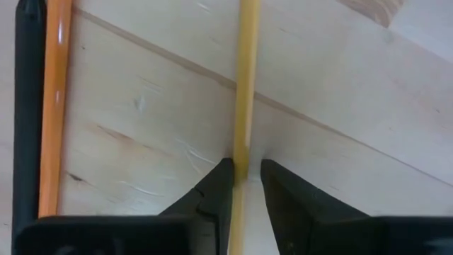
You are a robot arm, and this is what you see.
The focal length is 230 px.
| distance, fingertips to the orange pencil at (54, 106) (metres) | 0.086 |
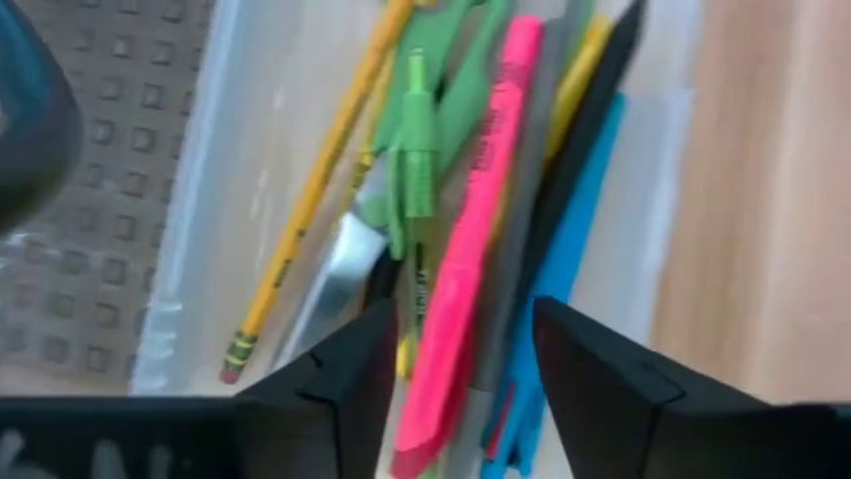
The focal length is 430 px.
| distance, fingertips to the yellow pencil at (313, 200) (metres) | 0.075 |
